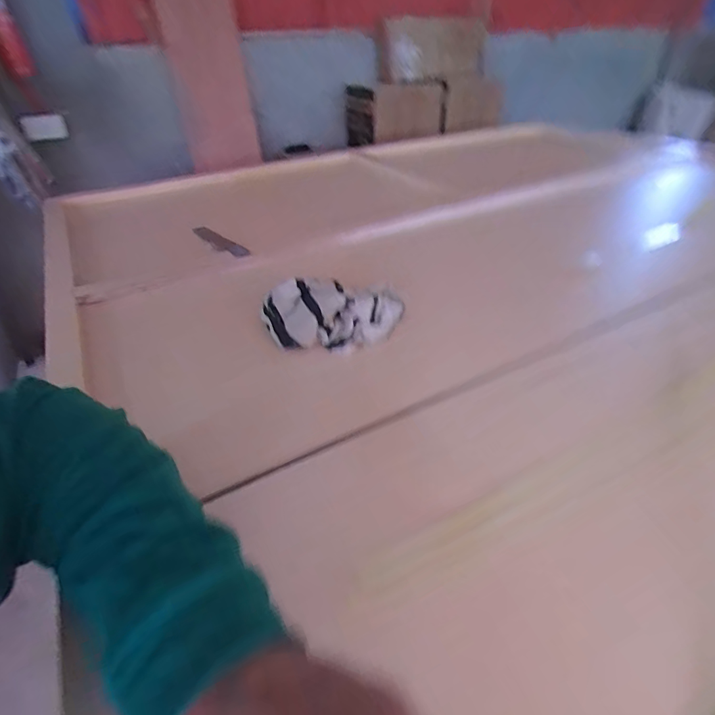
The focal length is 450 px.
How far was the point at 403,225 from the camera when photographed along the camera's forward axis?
904 mm

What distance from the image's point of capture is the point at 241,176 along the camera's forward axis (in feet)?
4.064

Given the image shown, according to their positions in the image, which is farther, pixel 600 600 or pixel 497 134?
pixel 497 134

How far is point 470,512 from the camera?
1.255ft

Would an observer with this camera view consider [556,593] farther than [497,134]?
No

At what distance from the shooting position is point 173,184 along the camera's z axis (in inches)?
46.50

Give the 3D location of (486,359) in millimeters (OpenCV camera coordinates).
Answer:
(157, 3, 550)

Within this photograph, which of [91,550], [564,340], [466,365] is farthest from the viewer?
[564,340]

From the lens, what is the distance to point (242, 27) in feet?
5.652

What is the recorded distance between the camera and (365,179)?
4.895 ft

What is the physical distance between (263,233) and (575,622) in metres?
1.370

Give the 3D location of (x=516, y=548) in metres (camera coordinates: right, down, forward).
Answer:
(0.130, 0.155, 0.369)

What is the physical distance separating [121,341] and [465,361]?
1.841ft

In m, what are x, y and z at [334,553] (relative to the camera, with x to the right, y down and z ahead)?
(-0.018, 0.152, 0.350)

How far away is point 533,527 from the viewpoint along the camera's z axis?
38.1 centimetres

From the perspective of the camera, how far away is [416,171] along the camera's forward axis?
1.548 meters

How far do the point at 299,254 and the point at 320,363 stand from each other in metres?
0.310

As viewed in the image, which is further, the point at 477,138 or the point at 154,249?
the point at 477,138

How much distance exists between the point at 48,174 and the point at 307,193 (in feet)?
3.349

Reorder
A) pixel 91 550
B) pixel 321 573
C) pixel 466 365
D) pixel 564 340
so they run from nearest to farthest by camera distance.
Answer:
pixel 91 550 → pixel 321 573 → pixel 466 365 → pixel 564 340

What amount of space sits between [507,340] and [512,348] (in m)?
0.019

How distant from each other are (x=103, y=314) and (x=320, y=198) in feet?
3.001

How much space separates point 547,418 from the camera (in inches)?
18.43
